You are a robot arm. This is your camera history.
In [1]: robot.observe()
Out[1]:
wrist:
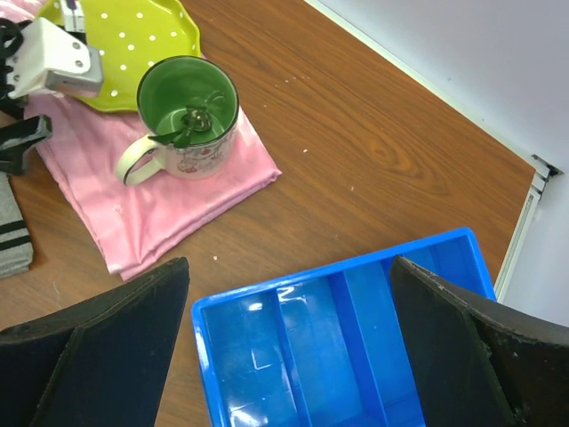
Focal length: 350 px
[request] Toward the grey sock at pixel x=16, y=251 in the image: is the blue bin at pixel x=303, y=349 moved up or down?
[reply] up
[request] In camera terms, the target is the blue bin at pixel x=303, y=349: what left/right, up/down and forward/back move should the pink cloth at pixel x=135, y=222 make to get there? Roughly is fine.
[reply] right by 20 cm / down by 16 cm / forward by 2 cm
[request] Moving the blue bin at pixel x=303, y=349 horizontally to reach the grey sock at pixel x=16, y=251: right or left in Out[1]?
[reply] left
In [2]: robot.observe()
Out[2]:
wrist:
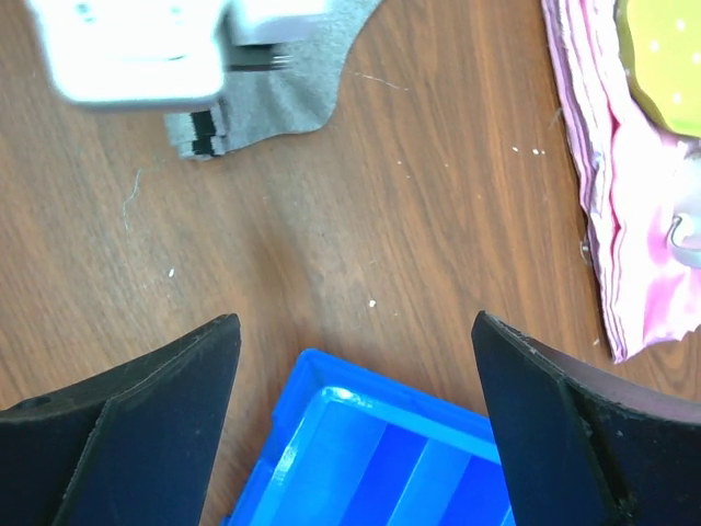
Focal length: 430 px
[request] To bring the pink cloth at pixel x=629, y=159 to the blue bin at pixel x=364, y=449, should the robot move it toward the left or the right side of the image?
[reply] left
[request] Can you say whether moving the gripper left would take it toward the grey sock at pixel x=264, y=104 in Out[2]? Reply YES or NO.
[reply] YES
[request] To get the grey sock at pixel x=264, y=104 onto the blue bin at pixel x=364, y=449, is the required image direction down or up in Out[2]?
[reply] down
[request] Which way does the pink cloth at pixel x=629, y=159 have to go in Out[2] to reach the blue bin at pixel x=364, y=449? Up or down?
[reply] down
